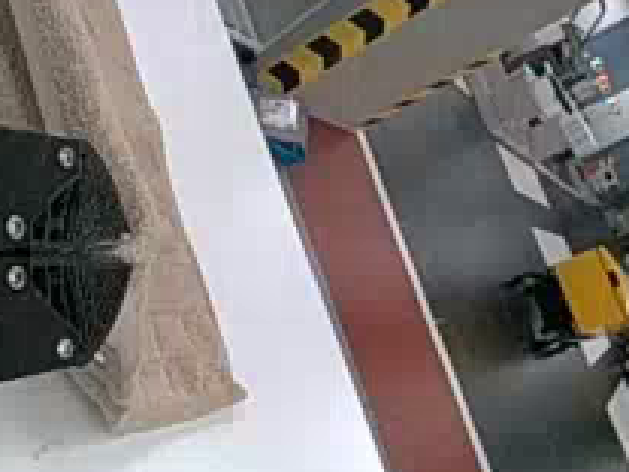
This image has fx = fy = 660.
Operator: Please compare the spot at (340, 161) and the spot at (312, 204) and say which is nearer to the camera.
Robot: the spot at (312, 204)
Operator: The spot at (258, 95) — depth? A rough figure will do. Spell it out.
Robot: two hundred thirty-five centimetres
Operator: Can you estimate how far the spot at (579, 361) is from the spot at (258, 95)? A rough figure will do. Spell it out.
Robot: four hundred fifty-two centimetres
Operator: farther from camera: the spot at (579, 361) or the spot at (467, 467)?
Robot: the spot at (579, 361)
